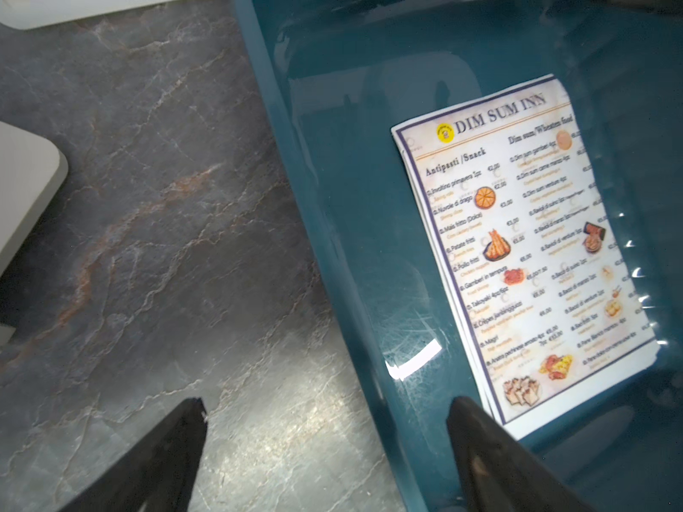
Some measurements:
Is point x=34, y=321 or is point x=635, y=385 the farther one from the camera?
point x=635, y=385
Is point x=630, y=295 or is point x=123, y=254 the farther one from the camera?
point x=630, y=295
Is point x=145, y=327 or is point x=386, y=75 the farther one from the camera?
point x=386, y=75
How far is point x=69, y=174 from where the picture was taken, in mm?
153
